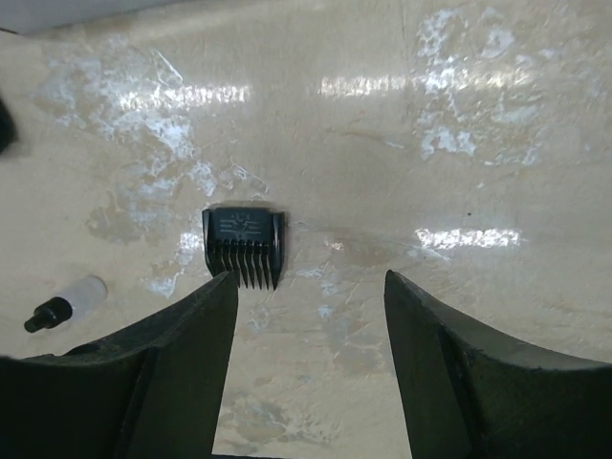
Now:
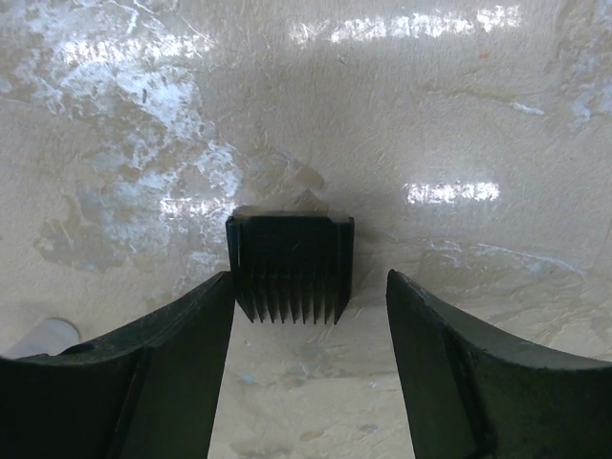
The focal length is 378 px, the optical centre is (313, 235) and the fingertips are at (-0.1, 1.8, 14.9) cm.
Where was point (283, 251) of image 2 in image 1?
[237, 231]
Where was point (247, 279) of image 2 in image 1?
[215, 250]
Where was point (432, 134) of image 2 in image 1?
[334, 159]
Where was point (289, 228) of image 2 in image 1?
[241, 216]
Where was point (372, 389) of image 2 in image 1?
[305, 344]
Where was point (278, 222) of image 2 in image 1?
[235, 211]
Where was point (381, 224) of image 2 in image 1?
[304, 217]
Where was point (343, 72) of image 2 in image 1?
[277, 120]
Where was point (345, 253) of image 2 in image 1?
[280, 237]
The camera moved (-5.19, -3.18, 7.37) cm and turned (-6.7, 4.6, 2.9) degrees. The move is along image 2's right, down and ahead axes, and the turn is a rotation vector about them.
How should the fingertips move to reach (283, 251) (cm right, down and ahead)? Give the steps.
Match in image 1: (237, 231)
Lens distortion: small
Without the rotation = (237, 231) rotated by (6.7, -4.6, -2.9) degrees = (203, 191)
Parallax in x = 203 - 283 = -80 px
Pixels from centre = 203 - 313 = -110 px
Depth = (focal length * move right - pixels from centre * move ahead) / parallax = (378 * (-5.19) - (-110) * 7.37) / (-80) = (-1961.82 - (-810.7)) / (-80) = -1151.12 / (-80) = 14.4 cm
Right of the camera = (x - centre x) * depth / focal length = (283 - 313) * 14.4 / 378 = -1.1 cm
Down from the camera = (y - centre y) * depth / focal length = (251 - 235) * 14.4 / 378 = 0.6 cm
Offset = (right, down, depth) - fingertips = (-1.1, 0.6, 14.4) - (-0.1, 1.8, 14.9) = (-1.0, -1.2, -0.5) cm
Is that point where the fingertips would close? maybe
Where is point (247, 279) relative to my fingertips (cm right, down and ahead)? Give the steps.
Match in image 1: (215, 250)
Lens distortion: small
Without the rotation = (215, 250) rotated by (6.7, -4.6, -2.9) degrees = (181, 211)
Parallax in y = 211 - 279 = -68 px
Pixels from centre = 211 - 235 = -24 px
Depth = (focal length * move down - pixels from centre * move ahead) / parallax = (378 * (-3.18) - (-24) * 7.37) / (-68) = (-1202.04 - (-176.88)) / (-68) = -1025.16 / (-68) = 15.1 cm
Right of the camera = (x - centre x) * depth / focal length = (247 - 313) * 15.1 / 378 = -2.6 cm
Down from the camera = (y - centre y) * depth / focal length = (279 - 235) * 15.1 / 378 = 1.8 cm
Offset = (right, down, depth) - fingertips = (-2.6, 1.8, 15.1) - (-0.1, 1.8, 14.9) = (-2.5, 0.0, 0.2) cm
Is that point where the fingertips would close? maybe
